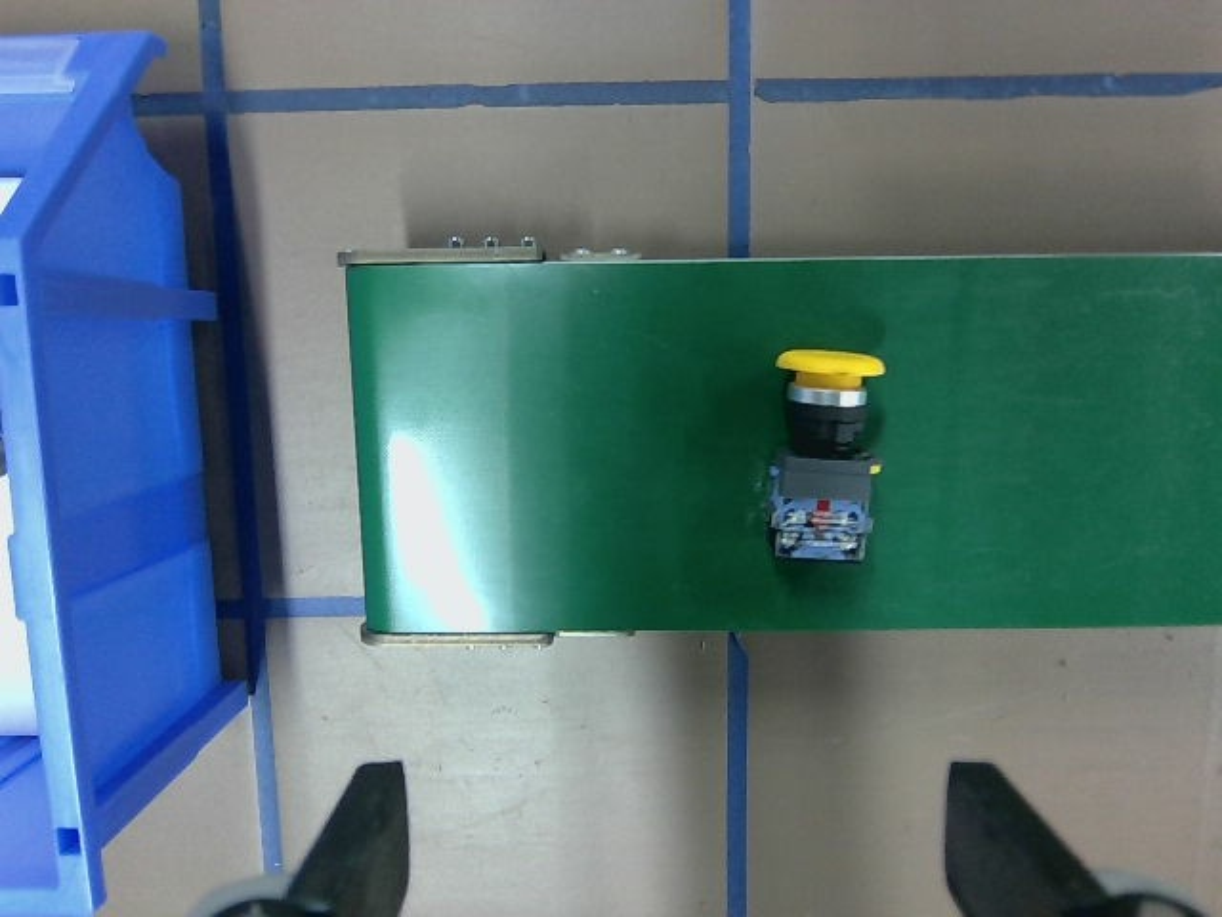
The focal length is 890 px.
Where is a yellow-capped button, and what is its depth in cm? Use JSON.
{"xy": [837, 371], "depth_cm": 34.0}
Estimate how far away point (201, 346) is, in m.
0.422
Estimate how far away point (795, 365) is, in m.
0.346
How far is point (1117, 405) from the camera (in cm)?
35.3
